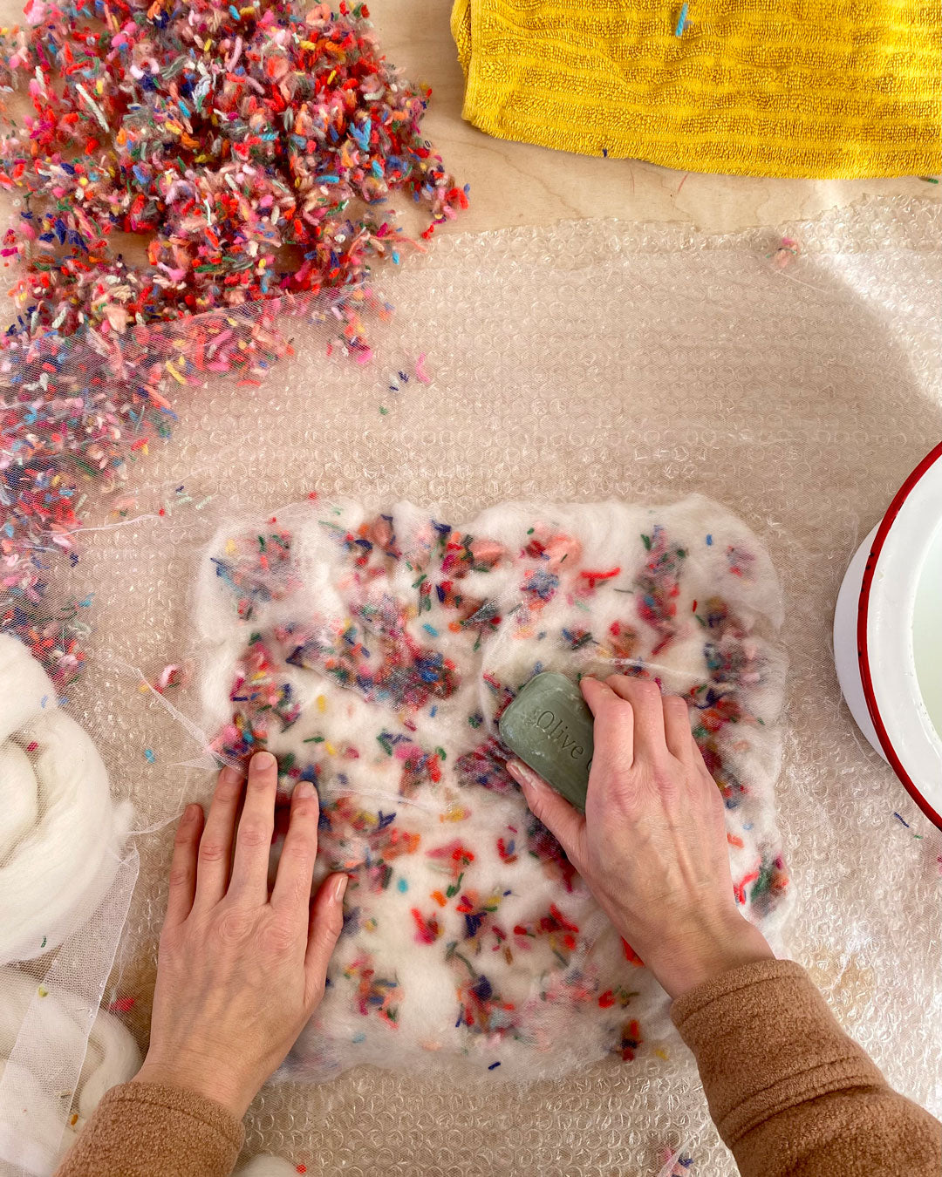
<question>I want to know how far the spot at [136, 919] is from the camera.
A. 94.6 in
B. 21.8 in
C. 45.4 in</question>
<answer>B.</answer>
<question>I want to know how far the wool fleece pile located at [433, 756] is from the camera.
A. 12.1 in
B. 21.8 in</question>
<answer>B.</answer>
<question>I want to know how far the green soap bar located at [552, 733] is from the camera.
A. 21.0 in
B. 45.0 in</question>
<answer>A.</answer>
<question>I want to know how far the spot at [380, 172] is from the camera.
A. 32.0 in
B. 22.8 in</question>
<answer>B.</answer>
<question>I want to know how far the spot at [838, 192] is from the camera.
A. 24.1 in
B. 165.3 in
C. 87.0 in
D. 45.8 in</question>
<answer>A.</answer>
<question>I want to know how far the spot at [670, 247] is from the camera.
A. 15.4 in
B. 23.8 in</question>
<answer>B.</answer>
